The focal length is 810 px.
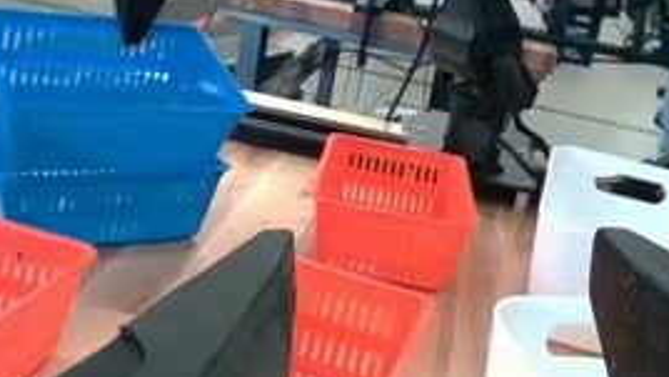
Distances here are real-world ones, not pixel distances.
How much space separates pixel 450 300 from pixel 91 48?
0.308 meters

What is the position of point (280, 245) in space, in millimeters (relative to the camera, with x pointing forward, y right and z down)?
(99, -6, 7)

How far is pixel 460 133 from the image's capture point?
763 mm

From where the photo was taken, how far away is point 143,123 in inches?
20.10

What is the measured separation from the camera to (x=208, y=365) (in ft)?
0.229

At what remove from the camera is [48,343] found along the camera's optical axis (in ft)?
1.358

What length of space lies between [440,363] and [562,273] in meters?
0.095

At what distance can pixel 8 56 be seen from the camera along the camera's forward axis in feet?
1.815

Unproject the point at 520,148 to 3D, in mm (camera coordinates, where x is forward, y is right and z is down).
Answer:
(780, 182, -40)

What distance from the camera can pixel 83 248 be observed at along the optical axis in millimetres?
418

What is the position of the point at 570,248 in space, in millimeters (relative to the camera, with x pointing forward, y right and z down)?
(489, 144, 36)

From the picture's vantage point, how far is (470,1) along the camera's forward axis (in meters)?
0.688

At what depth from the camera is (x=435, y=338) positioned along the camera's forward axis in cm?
50.7

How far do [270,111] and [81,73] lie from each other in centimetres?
28.6

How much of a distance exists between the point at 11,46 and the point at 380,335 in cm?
32.0

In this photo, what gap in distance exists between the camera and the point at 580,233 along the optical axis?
48.2cm

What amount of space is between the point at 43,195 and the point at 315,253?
7.38 inches
